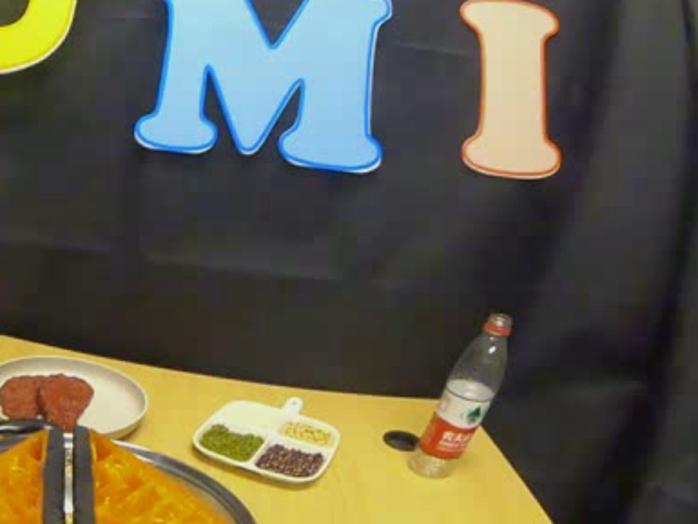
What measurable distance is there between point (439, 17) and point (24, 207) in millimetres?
724

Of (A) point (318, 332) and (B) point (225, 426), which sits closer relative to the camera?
(B) point (225, 426)

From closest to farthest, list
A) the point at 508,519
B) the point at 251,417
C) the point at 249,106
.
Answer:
1. the point at 508,519
2. the point at 251,417
3. the point at 249,106

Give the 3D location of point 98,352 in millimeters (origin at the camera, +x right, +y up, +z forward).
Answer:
(-369, -164, 820)

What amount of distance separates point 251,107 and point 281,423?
0.487 metres

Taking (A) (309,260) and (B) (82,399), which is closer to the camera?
(B) (82,399)

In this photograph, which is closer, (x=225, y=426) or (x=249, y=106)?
(x=225, y=426)

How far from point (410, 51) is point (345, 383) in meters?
0.572

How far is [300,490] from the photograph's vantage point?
0.608 m

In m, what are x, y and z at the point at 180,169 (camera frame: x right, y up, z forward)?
(-0.238, 0.149, 0.793)

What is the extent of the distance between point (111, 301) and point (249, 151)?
32.4 centimetres

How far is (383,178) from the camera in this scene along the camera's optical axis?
0.864 metres

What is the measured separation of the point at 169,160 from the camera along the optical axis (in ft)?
2.582

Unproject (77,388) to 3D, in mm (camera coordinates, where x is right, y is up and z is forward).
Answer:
(-314, -183, 637)

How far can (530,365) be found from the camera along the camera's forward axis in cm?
98.3

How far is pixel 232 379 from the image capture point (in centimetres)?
87.3

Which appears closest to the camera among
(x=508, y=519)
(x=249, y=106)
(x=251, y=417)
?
(x=508, y=519)

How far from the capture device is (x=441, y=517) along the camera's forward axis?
60.8cm

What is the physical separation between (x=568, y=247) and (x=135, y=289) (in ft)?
2.341

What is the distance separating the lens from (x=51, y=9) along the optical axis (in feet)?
2.277

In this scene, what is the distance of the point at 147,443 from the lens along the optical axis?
615mm

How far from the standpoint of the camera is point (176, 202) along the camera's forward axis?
0.802 meters

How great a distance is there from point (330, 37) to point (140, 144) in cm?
33.7
